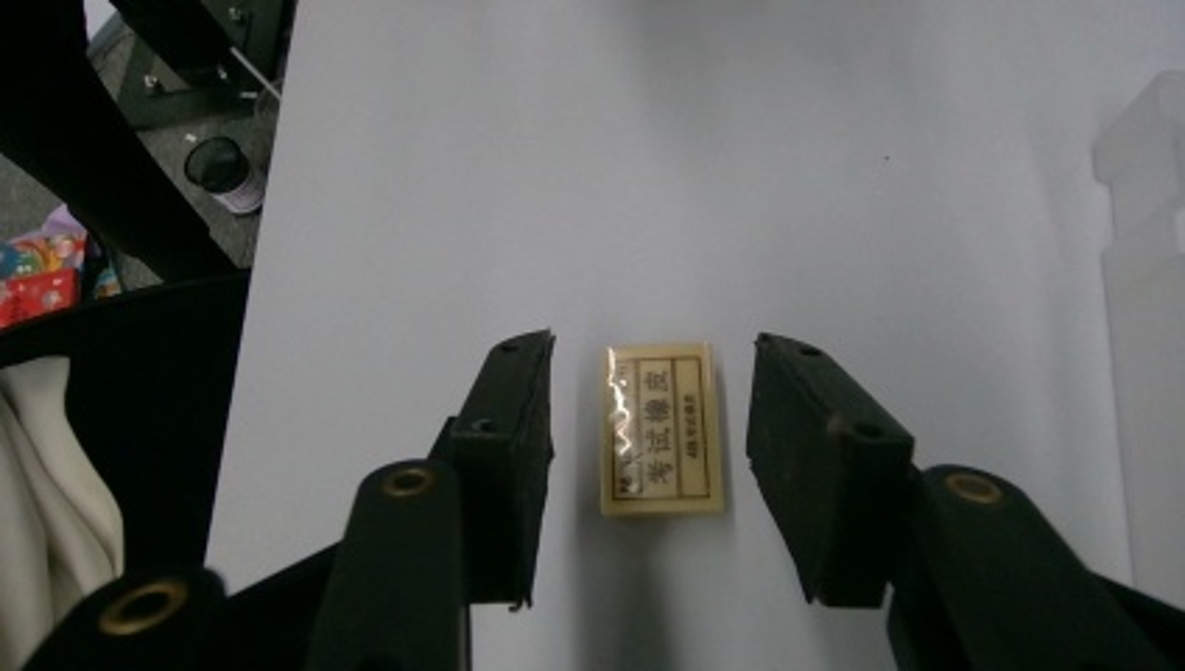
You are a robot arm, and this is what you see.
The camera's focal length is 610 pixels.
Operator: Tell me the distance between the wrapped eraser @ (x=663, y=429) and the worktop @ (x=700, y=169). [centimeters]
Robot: 7.0cm
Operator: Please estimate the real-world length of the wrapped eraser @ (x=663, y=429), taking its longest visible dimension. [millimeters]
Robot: 32mm
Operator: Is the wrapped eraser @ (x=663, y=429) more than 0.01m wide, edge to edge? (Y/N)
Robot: Y
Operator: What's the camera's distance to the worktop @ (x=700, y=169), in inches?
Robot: 5.9in
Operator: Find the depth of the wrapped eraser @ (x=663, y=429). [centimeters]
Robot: 11.6cm
